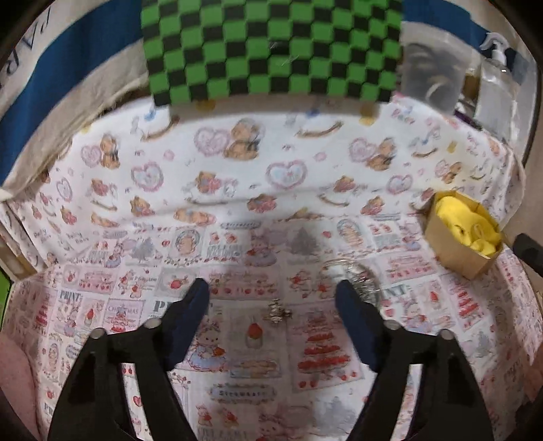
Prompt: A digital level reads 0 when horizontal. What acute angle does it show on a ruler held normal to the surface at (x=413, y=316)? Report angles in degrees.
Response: 90°.

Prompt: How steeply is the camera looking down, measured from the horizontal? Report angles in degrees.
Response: 44°.

